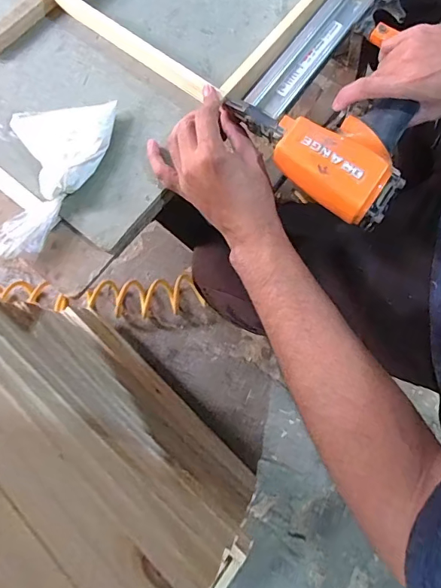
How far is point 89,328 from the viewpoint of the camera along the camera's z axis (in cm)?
75.0

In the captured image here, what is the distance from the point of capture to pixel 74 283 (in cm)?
41.3

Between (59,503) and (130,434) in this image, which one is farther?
(130,434)

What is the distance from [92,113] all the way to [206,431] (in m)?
0.528

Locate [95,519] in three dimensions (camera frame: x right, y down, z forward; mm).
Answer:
(-79, 144, 375)

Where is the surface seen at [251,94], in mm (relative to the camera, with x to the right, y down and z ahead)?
(28, -185, 370)

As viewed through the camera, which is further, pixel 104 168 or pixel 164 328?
pixel 164 328

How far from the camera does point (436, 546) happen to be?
27.8cm

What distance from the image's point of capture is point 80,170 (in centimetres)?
40.5

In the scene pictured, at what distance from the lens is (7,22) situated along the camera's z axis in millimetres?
442

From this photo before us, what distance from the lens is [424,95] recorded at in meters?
0.319

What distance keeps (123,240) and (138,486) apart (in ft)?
0.698

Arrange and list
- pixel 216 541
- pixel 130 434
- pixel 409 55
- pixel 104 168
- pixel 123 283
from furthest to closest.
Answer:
pixel 123 283
pixel 130 434
pixel 216 541
pixel 104 168
pixel 409 55

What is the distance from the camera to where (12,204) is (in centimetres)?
43.6

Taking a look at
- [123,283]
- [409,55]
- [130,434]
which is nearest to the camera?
[409,55]

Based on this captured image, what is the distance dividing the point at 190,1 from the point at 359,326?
397mm

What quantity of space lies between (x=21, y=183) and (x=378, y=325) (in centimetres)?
37.3

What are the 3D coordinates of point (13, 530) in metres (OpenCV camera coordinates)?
(-0.109, 0.121, 0.312)

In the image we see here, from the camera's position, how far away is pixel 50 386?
0.486 metres

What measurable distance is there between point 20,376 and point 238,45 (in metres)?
0.375

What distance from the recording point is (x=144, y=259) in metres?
0.874

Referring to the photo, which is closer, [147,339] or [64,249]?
[64,249]

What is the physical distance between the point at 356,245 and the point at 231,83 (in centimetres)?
21.3
